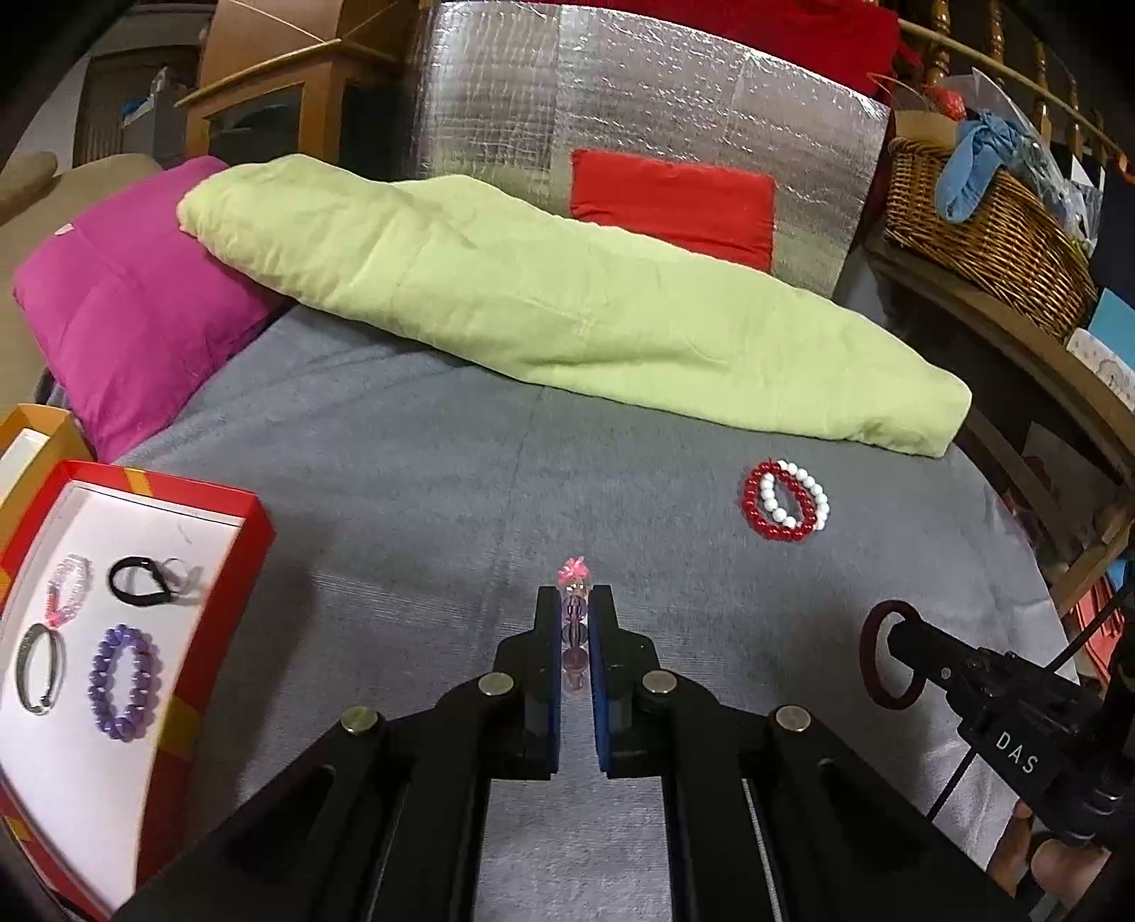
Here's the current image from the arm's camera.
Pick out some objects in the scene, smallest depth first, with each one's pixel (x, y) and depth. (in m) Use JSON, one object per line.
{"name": "red beaded bracelet", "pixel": [752, 506], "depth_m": 0.273}
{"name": "red cushion", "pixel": [726, 213], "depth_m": 0.665}

